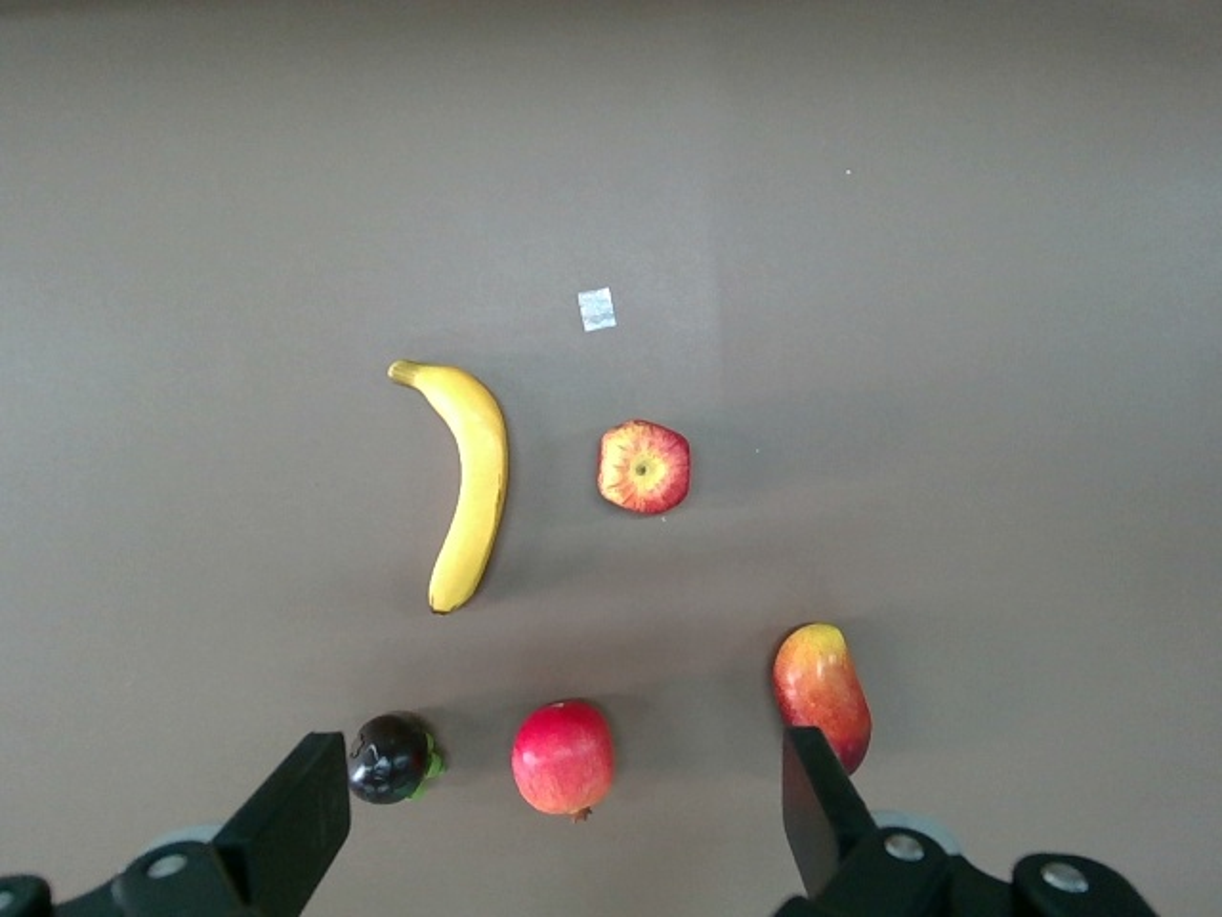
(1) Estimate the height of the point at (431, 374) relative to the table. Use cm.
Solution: 2.0 cm
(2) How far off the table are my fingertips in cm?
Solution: 41.0 cm
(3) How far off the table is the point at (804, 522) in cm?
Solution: 0.0 cm
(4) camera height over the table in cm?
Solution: 56.8 cm
